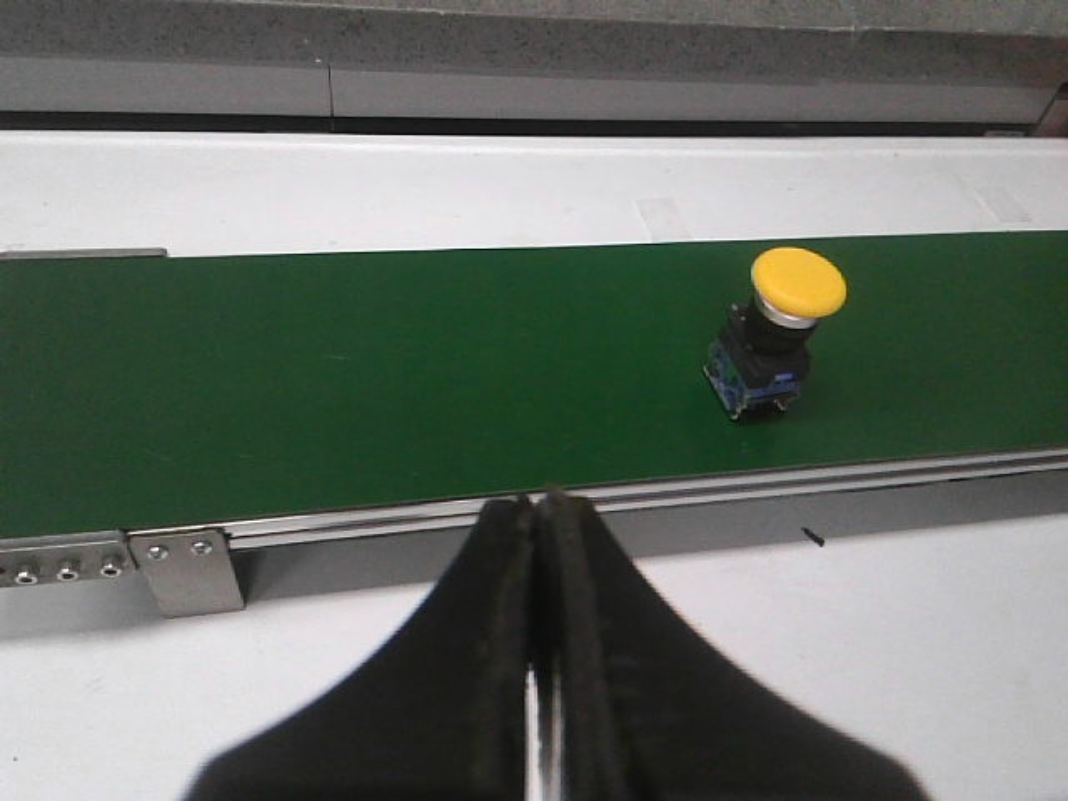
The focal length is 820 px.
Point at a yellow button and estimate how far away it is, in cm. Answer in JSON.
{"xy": [795, 279], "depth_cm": 32.3}
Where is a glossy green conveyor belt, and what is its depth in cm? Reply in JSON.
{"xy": [179, 391], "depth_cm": 34.8}
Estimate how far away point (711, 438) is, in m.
0.36
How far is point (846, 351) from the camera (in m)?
0.41
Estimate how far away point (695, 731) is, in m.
0.07
